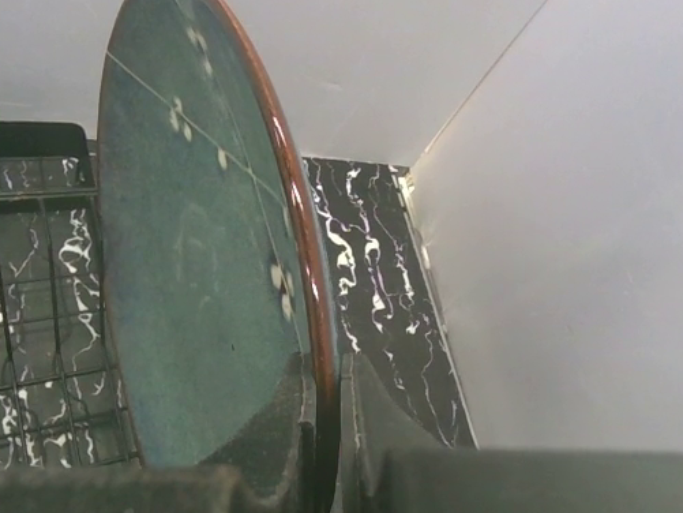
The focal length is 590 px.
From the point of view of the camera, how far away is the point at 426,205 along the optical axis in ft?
2.549

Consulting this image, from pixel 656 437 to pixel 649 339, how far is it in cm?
8.1

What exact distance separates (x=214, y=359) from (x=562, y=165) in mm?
463

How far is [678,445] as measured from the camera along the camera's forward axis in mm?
459

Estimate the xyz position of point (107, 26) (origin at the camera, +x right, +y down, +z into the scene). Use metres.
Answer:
(-0.201, -0.196, 0.514)

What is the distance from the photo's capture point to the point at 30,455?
0.448 meters

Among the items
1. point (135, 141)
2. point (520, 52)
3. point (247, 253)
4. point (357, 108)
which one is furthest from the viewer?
point (357, 108)

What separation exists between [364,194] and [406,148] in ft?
0.288

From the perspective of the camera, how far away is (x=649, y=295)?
48.7 centimetres

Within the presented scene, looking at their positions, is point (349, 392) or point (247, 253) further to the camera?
point (247, 253)

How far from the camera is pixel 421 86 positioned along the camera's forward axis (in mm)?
672

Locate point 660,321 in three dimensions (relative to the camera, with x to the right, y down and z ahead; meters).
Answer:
(0.259, 0.053, 0.476)

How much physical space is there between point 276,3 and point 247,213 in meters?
0.417

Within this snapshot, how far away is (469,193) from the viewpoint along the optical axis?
0.698 metres

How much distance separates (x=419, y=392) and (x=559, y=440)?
14.8 cm

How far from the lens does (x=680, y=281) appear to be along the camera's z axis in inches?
18.20

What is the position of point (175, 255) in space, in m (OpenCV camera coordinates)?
(-0.063, 0.000, 0.225)

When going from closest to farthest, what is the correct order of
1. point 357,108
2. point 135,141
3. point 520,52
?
point 135,141 < point 520,52 < point 357,108

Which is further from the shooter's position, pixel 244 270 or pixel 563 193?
pixel 563 193

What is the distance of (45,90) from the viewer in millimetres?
551

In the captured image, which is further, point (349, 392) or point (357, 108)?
point (357, 108)

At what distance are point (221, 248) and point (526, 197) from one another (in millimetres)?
482

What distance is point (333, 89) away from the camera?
25.35 inches
